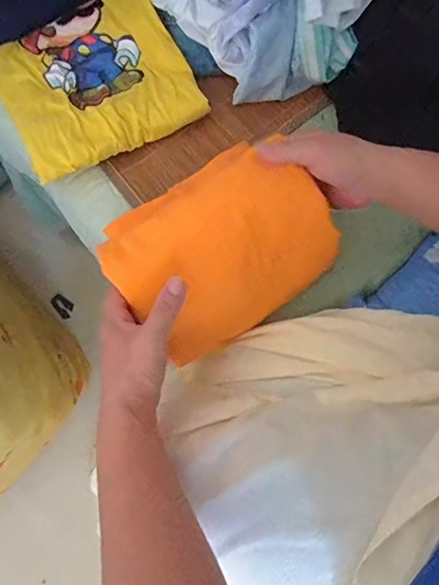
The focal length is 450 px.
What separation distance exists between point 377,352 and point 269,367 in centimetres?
10.3

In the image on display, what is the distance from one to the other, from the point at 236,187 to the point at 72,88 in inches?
10.54

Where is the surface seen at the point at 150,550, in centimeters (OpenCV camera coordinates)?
(-4.3, 16.3, 29.0)

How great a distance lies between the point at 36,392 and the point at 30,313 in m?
0.182

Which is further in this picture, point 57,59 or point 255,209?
point 57,59

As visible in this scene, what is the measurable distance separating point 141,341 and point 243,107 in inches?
13.12

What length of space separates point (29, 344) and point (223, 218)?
0.432 metres

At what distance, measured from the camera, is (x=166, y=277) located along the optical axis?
40.9cm

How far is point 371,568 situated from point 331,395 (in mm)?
132

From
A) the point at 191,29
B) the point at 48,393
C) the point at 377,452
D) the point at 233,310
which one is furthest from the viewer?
the point at 48,393

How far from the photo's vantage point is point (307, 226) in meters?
0.409

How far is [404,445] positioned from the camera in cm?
36.4

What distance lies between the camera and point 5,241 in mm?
915

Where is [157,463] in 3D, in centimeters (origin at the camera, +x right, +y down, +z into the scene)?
(-4.5, 12.3, 32.9)

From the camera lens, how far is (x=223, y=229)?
1.337ft

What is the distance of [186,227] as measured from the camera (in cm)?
40.6

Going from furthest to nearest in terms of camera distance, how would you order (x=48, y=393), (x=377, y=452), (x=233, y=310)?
(x=48, y=393)
(x=233, y=310)
(x=377, y=452)

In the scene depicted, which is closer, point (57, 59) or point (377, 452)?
point (377, 452)

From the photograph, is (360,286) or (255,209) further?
(360,286)

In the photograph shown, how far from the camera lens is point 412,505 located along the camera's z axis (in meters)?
0.336

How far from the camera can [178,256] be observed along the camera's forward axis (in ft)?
1.345

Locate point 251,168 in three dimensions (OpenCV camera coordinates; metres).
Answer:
(0.029, -0.110, 0.394)

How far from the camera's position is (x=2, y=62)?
526 mm
